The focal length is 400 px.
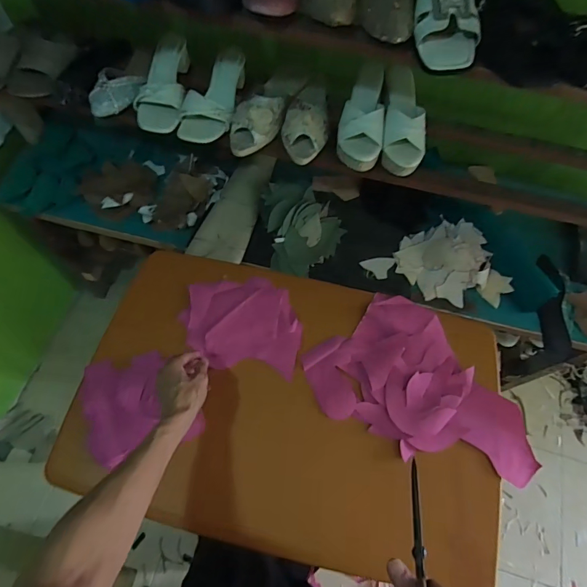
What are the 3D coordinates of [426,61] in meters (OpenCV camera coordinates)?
(0.185, -0.321, 0.554)

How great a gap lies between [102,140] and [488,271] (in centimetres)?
100.6

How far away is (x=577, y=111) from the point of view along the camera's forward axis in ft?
3.019

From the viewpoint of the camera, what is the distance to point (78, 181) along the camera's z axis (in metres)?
1.017

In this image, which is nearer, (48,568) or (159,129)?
(48,568)

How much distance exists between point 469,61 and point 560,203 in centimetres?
64.4

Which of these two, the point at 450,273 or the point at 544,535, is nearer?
the point at 450,273

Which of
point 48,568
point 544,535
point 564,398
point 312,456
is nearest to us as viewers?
point 48,568

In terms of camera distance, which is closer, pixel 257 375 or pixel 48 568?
pixel 48 568

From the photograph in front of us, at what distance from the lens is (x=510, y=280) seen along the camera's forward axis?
0.925 meters

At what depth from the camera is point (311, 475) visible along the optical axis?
24.43 inches

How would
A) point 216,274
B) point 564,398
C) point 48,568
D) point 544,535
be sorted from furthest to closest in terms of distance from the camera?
point 564,398 > point 544,535 > point 216,274 > point 48,568

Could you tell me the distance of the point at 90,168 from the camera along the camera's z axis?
1.016 meters

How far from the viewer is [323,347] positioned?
75.4 cm

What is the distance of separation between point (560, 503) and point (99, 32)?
185.1 cm

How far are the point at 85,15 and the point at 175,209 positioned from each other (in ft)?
1.452

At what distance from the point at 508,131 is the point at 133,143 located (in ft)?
3.182

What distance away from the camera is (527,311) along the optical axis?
36.53 inches

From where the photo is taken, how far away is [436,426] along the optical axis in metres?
0.692

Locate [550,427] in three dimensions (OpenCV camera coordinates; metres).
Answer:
(0.896, 0.467, 1.392)

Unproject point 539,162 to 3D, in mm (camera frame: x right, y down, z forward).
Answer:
(630, -336, 1020)

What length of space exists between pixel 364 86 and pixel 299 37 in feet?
0.781

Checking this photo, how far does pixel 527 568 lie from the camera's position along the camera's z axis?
121.6 cm
